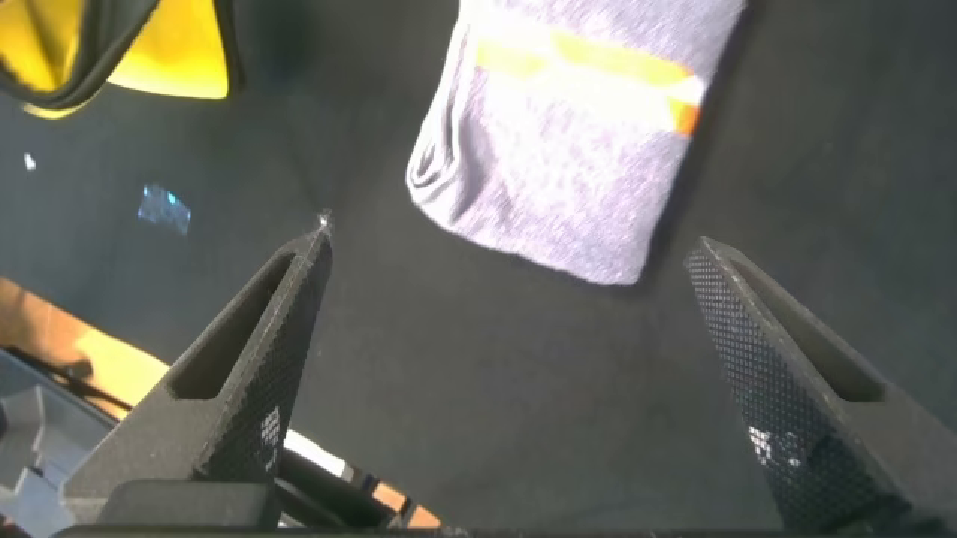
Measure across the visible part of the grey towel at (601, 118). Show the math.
Actual size ~ 15.4 cm
Edges: (446, 66), (686, 147)
Size in pixels = sqrt((686 - 446)**2 + (147 - 66)**2) = 253 px
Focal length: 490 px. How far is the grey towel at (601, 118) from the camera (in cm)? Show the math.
Depth = focal length * actual size / size in pixels = 490 * 15.4 / 253 = 29.8 cm
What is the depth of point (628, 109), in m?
0.28
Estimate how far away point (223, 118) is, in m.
0.42
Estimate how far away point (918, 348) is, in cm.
29.2
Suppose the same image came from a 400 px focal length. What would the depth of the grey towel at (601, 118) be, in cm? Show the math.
Depth = focal length * actual size / size in pixels = 400 * 15.4 / 253 = 24.3 cm
